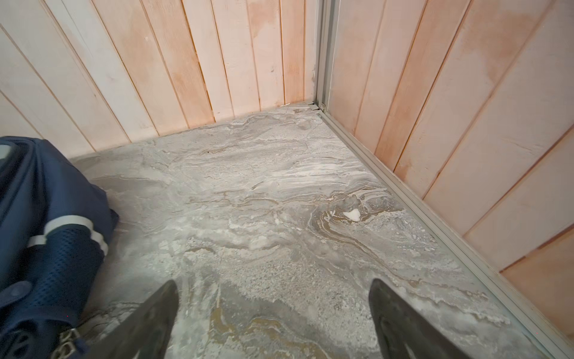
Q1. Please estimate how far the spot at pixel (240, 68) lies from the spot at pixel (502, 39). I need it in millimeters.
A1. ~409 mm

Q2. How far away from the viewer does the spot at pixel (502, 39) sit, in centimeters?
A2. ~20.3 cm

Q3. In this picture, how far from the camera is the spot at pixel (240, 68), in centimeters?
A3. ~45.4 cm

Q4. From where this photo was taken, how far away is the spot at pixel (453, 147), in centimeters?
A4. ~27.1 cm

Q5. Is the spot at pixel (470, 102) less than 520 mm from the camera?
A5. yes

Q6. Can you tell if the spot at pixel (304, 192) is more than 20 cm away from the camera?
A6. yes

